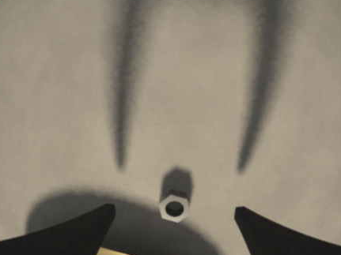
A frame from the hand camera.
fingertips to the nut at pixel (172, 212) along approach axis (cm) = 1.2
